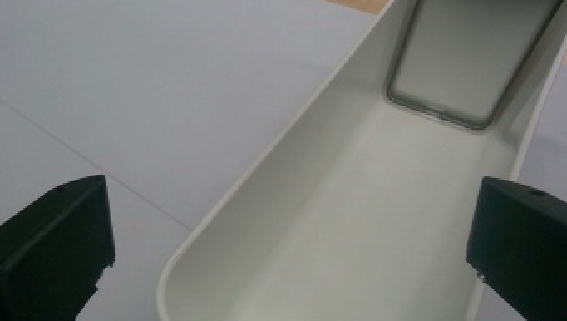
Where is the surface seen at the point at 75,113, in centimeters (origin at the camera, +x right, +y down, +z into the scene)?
(-19.2, -4.3, 32.0)

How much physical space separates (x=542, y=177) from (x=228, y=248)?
0.231 meters

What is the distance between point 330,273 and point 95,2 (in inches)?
17.05

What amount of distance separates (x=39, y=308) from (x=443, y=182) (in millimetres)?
256

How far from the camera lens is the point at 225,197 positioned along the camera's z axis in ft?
0.481

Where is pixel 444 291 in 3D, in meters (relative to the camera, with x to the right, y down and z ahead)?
(0.095, 0.078, 0.219)

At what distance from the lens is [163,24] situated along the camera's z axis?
402 millimetres

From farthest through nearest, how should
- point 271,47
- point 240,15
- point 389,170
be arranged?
point 240,15
point 271,47
point 389,170

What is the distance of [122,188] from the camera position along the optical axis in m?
0.268

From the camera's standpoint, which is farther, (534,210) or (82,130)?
(82,130)

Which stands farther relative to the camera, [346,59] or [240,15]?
[240,15]

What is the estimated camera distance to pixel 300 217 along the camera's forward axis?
9.54 inches

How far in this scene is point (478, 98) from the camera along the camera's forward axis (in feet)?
0.914

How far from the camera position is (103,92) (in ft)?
1.103

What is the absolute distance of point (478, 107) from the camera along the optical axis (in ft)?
0.922

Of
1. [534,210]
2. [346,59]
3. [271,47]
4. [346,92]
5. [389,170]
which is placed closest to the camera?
[534,210]

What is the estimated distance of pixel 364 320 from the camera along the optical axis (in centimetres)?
20.8

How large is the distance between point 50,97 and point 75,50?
73 millimetres

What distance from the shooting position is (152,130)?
0.998 ft

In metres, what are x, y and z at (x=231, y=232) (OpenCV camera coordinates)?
(-0.024, 0.032, 0.162)

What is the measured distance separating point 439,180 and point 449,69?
8.4 centimetres

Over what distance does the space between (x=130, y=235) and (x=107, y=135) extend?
0.105 metres

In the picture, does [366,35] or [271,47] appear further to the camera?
[271,47]
